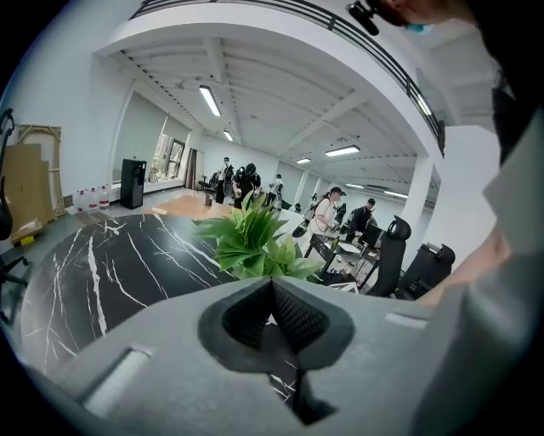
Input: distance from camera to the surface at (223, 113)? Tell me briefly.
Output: The surface at (223, 113) sits about 3.0 meters away.
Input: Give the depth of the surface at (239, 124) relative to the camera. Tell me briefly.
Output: Maybe 3.7 meters.
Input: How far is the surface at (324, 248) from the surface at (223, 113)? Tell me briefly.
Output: My estimate is 4.2 meters.
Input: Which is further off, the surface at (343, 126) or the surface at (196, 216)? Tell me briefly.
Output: My answer is the surface at (343, 126).
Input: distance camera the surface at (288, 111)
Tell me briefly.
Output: Somewhere near 2.3 meters.
